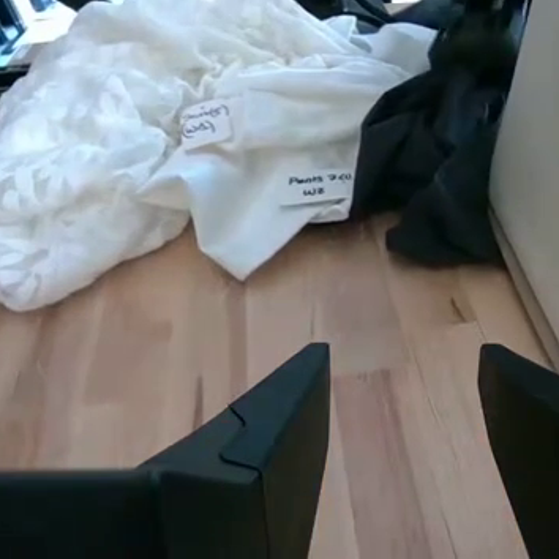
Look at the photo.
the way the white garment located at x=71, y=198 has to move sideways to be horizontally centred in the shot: right.
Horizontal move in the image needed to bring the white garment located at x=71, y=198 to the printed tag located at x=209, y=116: right.
